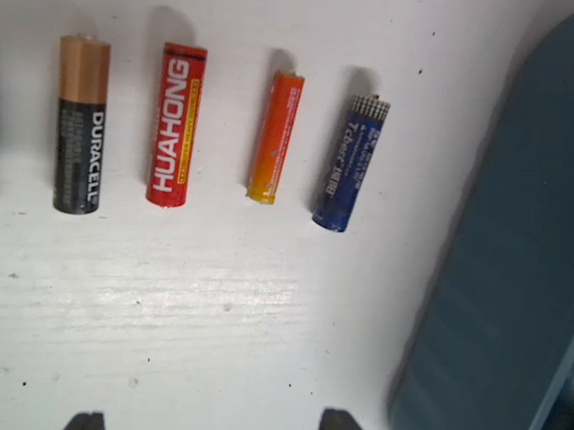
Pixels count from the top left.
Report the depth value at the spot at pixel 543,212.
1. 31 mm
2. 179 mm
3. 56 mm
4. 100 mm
2.
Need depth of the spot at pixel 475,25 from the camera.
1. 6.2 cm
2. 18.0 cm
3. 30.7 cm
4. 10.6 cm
2.
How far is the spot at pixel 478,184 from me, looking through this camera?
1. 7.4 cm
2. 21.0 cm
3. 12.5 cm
2.
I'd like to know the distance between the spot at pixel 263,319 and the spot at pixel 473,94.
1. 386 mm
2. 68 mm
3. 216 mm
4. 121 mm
4.
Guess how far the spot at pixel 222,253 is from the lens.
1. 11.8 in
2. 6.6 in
2.
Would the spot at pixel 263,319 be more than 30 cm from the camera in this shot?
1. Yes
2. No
2.
